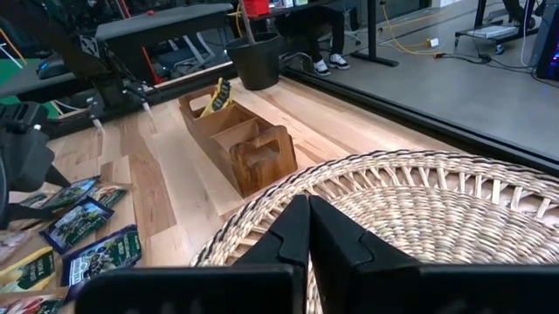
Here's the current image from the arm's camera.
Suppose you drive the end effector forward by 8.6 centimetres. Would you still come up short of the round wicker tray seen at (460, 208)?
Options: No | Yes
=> Yes
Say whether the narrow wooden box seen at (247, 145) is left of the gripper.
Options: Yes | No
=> Yes
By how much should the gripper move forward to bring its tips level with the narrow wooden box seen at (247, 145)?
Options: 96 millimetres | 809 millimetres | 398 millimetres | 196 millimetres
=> 196 millimetres
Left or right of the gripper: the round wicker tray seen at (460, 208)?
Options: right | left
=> right
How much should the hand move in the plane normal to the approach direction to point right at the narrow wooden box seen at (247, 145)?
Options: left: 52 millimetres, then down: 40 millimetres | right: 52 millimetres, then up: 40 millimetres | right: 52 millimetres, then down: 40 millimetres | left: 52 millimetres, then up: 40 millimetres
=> left: 52 millimetres, then down: 40 millimetres
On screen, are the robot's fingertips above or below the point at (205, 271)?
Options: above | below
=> above
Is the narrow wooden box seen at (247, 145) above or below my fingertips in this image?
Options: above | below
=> above
